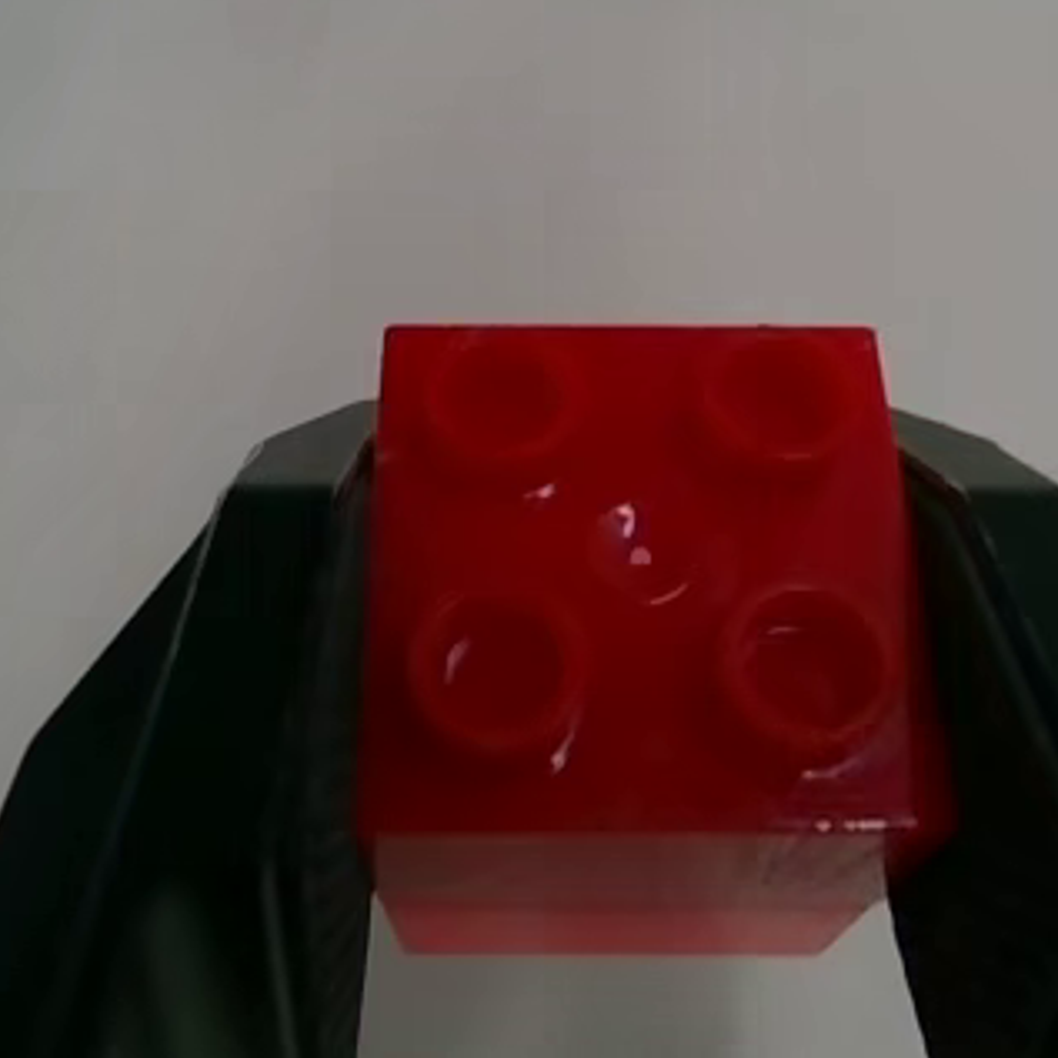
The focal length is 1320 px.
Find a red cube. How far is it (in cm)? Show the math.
Position in the image: (652, 735)
Opposite edges: (368, 639), (922, 639)
Size in the image = 922 - 368 = 554 px
Physical size: about 3.1 cm
Depth = focal length * physical size / size in the image = 1320 * 3.1 / 554 = 7.4 cm
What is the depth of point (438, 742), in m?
0.07
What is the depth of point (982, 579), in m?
0.07
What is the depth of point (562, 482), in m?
0.08
